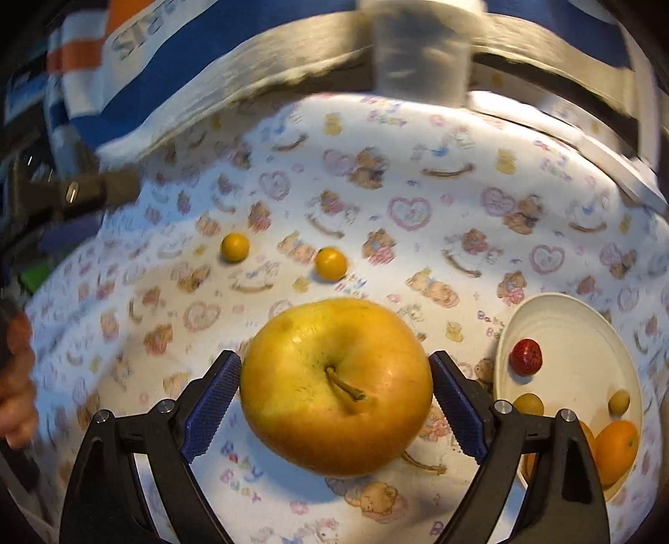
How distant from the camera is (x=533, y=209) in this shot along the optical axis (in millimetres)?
147

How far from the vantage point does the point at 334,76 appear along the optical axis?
0.583 ft

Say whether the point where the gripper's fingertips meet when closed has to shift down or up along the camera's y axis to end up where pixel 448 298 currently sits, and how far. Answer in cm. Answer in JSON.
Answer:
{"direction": "up", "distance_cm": 2.2}

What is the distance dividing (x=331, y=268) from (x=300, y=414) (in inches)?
5.70

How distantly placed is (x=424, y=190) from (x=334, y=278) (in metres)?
0.103

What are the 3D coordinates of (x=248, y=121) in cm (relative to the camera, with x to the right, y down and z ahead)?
(-8.1, -14.9, 19.5)

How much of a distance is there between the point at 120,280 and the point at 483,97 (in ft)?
1.369

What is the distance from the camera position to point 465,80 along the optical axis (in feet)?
0.457

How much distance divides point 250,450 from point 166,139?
273 mm

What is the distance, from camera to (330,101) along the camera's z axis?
0.536ft

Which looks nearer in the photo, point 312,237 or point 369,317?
point 369,317

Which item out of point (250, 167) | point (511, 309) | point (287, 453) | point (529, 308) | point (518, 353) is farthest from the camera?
point (250, 167)

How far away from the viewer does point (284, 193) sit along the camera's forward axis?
239mm

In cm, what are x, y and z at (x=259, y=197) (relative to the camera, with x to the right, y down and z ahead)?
(-8.0, -8.9, 25.3)

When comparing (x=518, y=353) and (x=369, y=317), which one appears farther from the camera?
(x=518, y=353)

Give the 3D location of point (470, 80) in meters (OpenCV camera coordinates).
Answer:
(0.146, -0.216, 0.182)

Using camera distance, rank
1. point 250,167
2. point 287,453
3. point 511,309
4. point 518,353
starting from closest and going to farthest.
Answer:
point 287,453
point 518,353
point 511,309
point 250,167

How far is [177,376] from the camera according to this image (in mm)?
153

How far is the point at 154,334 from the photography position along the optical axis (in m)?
0.177

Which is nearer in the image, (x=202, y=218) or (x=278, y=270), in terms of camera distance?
(x=278, y=270)

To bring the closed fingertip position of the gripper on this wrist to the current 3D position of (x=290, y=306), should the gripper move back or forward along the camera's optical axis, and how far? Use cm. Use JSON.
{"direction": "forward", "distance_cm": 7.3}

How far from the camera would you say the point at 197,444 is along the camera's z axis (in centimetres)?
6.1

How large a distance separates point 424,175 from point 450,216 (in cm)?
4.0

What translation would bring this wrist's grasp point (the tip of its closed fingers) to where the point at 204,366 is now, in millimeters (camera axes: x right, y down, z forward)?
(-95, 24, 32)

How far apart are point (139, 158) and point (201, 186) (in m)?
0.091

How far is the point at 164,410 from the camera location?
0.208 feet

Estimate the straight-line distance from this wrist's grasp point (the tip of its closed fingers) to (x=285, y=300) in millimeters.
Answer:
91
